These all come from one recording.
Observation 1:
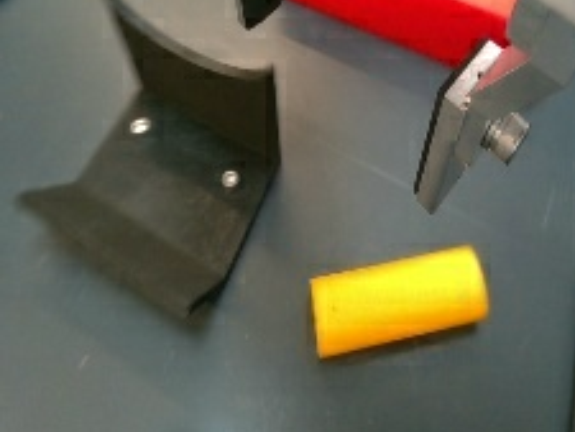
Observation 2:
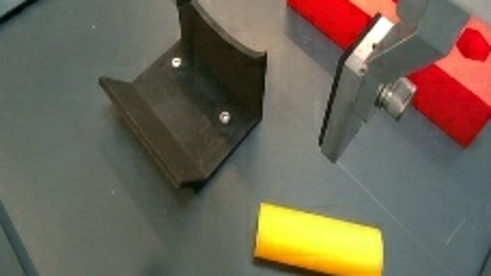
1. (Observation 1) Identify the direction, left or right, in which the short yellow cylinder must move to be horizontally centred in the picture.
left
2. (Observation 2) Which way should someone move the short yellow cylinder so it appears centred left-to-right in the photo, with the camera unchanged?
left
